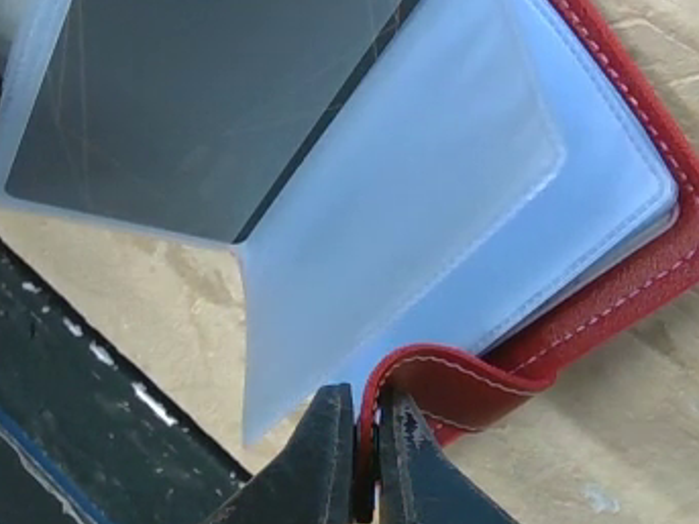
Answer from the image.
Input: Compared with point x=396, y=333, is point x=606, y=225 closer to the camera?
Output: Yes.
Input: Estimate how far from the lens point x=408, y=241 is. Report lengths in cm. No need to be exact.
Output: 15 cm.
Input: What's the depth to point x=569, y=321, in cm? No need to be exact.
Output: 13 cm.
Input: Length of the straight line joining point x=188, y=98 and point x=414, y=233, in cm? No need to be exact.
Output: 5 cm.
